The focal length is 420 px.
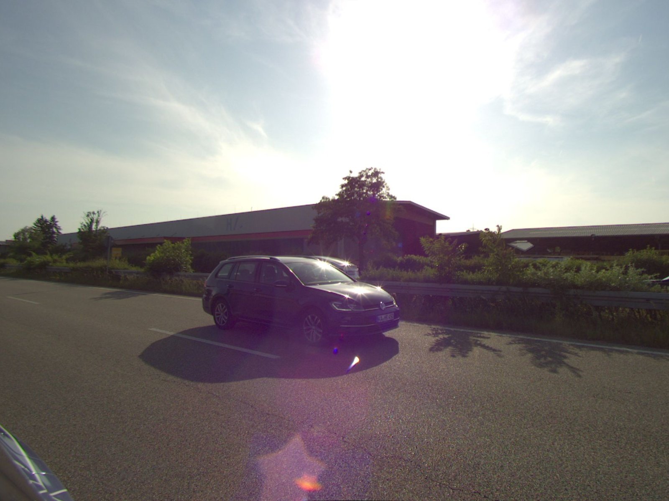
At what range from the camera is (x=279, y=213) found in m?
61.8

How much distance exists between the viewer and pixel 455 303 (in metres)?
10.1

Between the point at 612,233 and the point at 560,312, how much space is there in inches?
2238

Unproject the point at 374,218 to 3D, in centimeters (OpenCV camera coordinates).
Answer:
(357, -273, 3674)

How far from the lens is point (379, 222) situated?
36.3 m

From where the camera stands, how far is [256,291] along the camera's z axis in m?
7.97

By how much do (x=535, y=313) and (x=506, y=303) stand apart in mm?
625

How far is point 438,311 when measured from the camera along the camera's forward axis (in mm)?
9812

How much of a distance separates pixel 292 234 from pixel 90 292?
137ft

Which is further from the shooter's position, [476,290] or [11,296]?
[11,296]

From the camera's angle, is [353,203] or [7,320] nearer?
[7,320]

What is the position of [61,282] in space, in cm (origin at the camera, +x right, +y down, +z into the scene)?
(-1644, 188, 2605)

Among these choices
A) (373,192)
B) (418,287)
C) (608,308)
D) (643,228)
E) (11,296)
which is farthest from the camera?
(643,228)

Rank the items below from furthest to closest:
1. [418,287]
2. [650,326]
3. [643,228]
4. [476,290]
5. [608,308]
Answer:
[643,228], [418,287], [476,290], [608,308], [650,326]

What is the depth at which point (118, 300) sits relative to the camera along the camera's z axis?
1521 centimetres

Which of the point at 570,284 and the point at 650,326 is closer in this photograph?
the point at 650,326

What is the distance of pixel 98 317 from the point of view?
10907mm

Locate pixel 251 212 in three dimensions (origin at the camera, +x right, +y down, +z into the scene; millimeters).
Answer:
(-12817, -5759, 65939)

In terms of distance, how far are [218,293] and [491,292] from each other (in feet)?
19.7

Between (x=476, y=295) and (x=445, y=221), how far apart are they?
63.6 m

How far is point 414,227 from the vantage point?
74867 millimetres

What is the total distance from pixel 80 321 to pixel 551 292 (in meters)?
10.7

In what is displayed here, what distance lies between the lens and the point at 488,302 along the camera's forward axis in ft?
30.8
